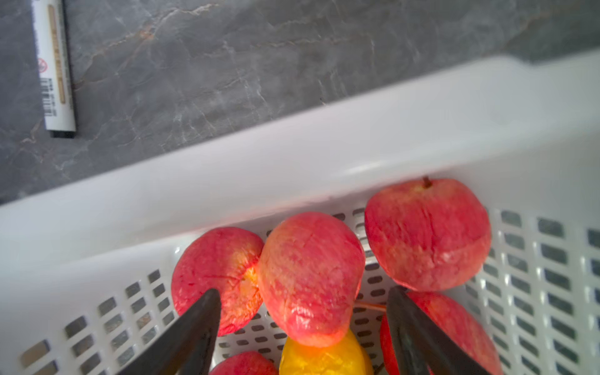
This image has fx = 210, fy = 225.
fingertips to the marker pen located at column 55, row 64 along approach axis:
10.3 cm.
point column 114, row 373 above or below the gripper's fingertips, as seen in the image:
Below.
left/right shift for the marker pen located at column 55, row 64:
16.9 cm left.
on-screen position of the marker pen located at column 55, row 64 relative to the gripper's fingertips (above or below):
Above.
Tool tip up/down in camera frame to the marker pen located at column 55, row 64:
Up.
